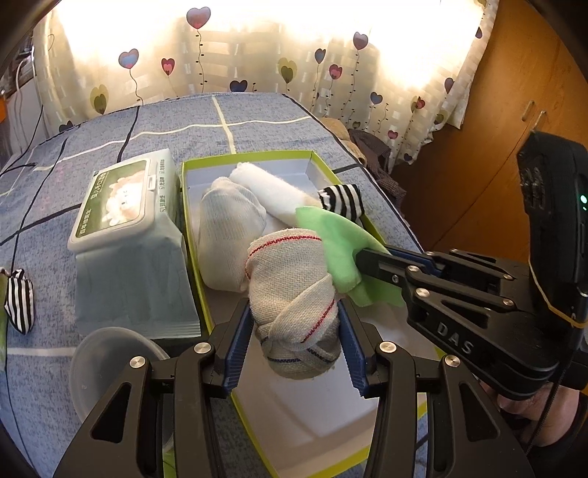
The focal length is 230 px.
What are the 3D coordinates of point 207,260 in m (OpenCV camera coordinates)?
(-0.055, 0.009, 0.139)

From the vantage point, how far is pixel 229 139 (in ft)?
0.945

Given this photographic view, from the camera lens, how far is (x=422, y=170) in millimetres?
794

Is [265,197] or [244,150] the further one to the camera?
[244,150]

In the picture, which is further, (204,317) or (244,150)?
(244,150)

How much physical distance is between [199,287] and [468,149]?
0.937 meters

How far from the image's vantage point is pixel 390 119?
2.236ft

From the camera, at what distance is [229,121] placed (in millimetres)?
328

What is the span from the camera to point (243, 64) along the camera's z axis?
40.2cm

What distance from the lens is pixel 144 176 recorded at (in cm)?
13.2

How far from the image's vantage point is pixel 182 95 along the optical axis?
41.7cm

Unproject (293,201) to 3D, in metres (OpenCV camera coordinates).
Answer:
(0.001, -0.041, 0.202)

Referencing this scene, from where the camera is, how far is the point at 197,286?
0.131m

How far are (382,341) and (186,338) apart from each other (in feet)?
0.341

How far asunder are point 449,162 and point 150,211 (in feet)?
3.116

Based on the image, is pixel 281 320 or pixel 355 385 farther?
pixel 281 320

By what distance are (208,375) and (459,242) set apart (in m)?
0.977

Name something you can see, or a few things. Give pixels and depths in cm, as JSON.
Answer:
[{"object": "wipes pack", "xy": [125, 216], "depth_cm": 10.4}, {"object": "green-rimmed box", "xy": [191, 235], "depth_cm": 15.5}, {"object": "knotted cream cloth", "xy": [290, 291], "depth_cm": 10.4}, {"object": "white roll", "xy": [269, 191], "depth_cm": 20.5}]
